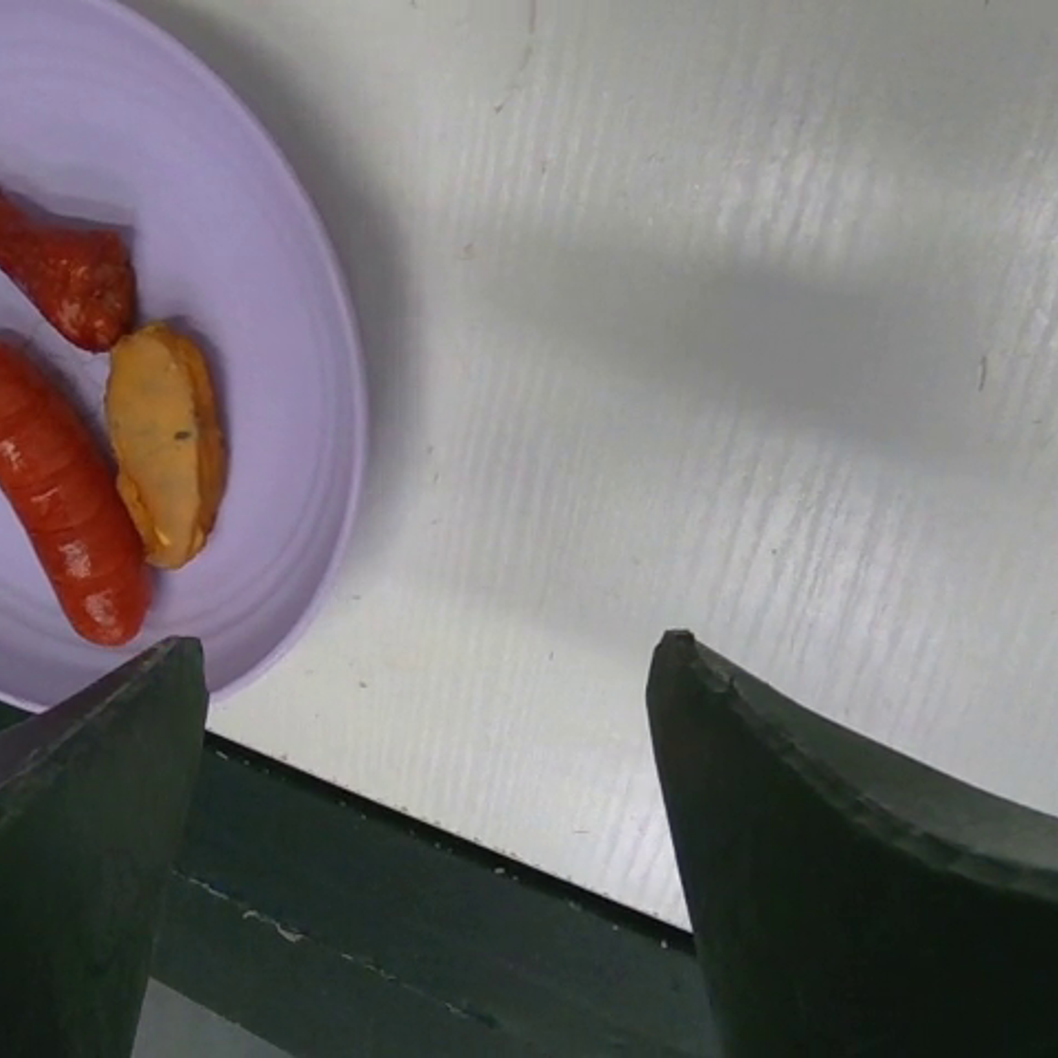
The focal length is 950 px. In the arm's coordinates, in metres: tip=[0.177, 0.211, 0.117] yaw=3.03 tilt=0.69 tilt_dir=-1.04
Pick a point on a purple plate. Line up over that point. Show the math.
Purple plate: at (27, 93)
Going straight down, the gripper lands at: (614, 481)
Offset right in the picture ≈ -0.161 m
Offset up in the picture ≈ 0.094 m
Picture right, in the arm's axes = (cos(yaw), sin(yaw)) = (cos(3.03), sin(3.03)) = (-0.994, 0.111)
Picture up, in the arm's axes = (-sin(yaw), cos(yaw)) = (-0.111, -0.994)
Move = offset right · picture right + offset up · picture up = -0.161 · (-0.994, 0.111) + 0.094 · (-0.111, -0.994) = (0.150, -0.111) m
New position = tip + move = (0.177, 0.211) + (0.150, -0.111) = (0.327, 0.100) m
Length of the move = √(0.150² + (-0.111)²) = 0.187 m
Lined up before the move (within 0.02 m)? 0.187 ≥ 0.02, so no
